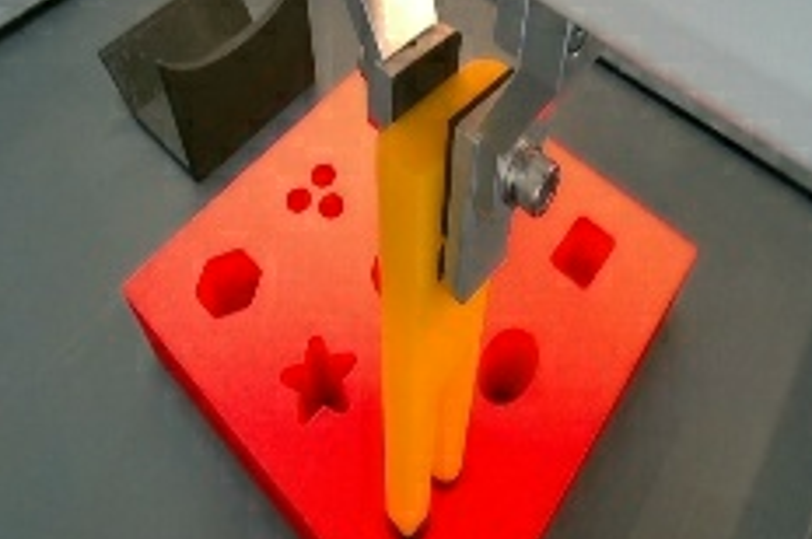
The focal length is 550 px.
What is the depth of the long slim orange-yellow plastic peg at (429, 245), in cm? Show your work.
Actual span ≈ 14.2 cm
Opposite edges: (405, 533), (444, 80)
Span in pixels = √((444 − 405)² + (533 − 80)²) = 455 px
Depth = focal length × actual span ÷ span in pixels = 550 × 14.2 ÷ 455 = 17.2 cm
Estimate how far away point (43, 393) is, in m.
0.32
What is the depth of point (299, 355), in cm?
27.7
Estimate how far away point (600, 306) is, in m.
0.29
